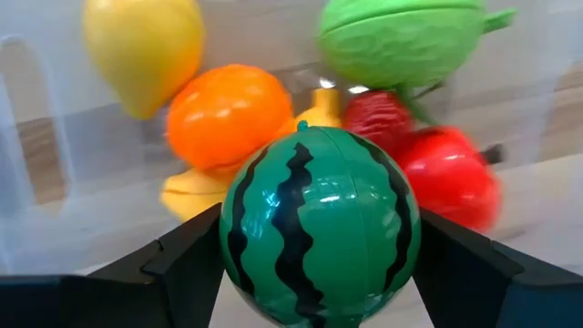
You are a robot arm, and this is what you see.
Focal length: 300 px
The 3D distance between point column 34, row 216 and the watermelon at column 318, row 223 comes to 17.4 centimetres.
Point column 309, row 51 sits 15.5 centimetres from the camera.
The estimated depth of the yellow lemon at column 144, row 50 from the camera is 10.9 centimetres.
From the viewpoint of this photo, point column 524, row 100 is 17.9 centimetres away.
